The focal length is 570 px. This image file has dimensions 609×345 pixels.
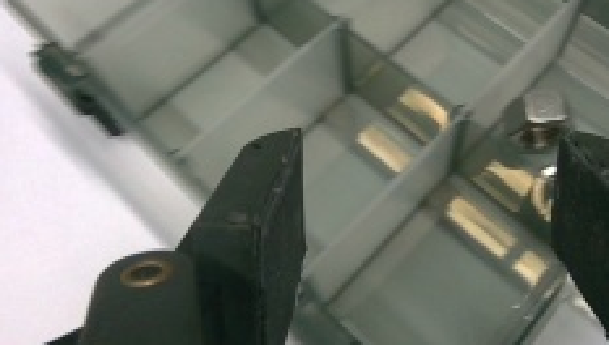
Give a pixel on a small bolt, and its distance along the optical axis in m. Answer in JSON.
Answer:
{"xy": [542, 113], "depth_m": 0.183}

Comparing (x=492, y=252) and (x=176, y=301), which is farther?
(x=492, y=252)

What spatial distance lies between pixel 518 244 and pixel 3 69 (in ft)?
0.67

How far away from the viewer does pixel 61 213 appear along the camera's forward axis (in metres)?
0.21

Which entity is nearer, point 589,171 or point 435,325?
point 589,171

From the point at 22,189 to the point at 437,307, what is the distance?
0.15 meters

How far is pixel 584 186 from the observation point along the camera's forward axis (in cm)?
8.4

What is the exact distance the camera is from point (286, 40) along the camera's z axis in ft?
0.72

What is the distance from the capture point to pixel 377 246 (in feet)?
0.58

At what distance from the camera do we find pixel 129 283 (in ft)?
0.23

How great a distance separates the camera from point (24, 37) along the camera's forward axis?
240 mm

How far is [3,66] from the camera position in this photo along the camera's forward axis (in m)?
0.23

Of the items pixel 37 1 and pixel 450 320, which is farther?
pixel 37 1

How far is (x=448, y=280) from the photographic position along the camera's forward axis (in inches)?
6.96

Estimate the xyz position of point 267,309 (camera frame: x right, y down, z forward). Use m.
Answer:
(-0.004, 0.018, 0.077)

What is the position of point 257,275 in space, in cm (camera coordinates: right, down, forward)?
(-0.6, 1.3, 7.3)

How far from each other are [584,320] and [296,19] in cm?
13.6

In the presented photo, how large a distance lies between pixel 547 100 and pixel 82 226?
0.536ft
